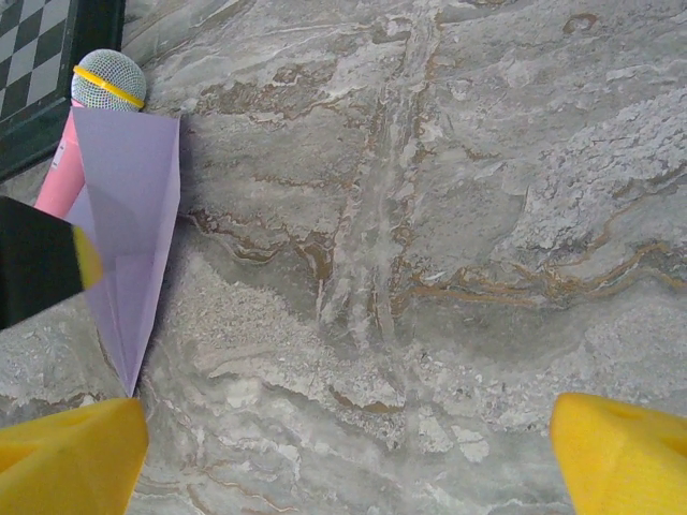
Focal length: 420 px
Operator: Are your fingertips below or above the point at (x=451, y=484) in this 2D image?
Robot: above
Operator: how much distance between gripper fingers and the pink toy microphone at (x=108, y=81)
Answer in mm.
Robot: 331
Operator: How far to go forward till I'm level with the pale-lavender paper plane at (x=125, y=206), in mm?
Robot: 202
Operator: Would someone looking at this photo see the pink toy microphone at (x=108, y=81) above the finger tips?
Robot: yes
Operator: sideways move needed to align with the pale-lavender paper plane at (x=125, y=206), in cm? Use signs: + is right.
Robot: -14.9
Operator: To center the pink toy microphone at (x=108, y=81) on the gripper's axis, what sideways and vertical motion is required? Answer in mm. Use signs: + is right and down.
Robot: [-178, -59]
